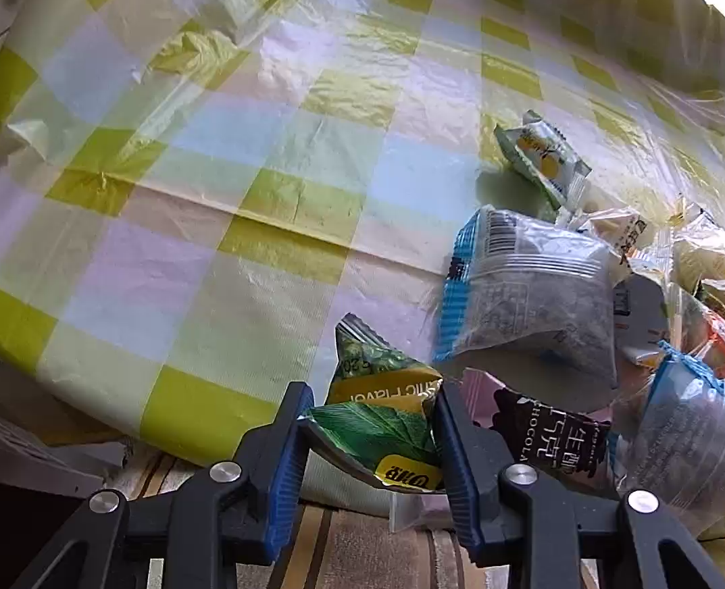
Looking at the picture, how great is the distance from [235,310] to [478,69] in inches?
10.93

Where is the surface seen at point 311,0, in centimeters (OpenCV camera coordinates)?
(-4.7, -26.2, 30.4)

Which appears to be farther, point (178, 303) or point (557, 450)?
point (178, 303)

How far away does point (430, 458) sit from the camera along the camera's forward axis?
10.3 cm

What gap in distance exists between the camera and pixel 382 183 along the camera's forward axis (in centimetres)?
21.4

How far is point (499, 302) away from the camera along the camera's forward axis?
157mm

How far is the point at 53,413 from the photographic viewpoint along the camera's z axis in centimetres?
20.9

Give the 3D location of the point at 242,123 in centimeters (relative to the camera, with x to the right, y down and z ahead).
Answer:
(-7.0, -9.8, 21.9)

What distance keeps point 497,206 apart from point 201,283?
0.524 feet

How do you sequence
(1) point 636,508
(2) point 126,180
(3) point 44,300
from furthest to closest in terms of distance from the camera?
(2) point 126,180 > (3) point 44,300 > (1) point 636,508

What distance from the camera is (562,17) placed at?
42.5 cm

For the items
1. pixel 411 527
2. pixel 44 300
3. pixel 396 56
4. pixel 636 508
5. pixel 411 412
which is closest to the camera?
pixel 636 508

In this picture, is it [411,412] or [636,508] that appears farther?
[411,412]

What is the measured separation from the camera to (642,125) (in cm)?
32.8

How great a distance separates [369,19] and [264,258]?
0.27m

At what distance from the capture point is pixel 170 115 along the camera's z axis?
0.21m

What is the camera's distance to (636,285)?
0.15 m

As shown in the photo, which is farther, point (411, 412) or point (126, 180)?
point (126, 180)

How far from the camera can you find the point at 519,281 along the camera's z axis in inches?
6.20

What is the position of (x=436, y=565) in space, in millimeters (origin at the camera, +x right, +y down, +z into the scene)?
(23, 88, 113)

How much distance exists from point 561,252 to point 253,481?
145 millimetres

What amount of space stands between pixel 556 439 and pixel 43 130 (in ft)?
0.98

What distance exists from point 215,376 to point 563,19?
58.6cm
